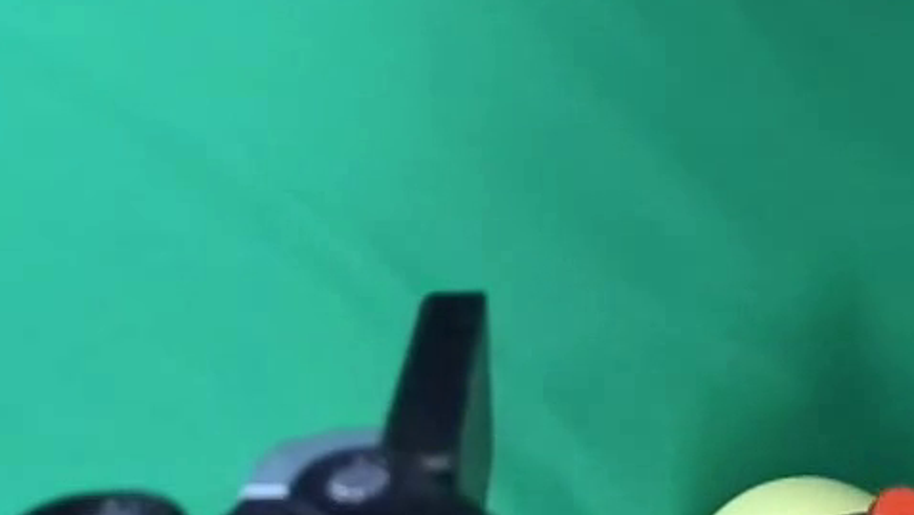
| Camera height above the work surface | 45.9 centimeters. |
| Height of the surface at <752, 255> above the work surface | 0.0 centimeters. |
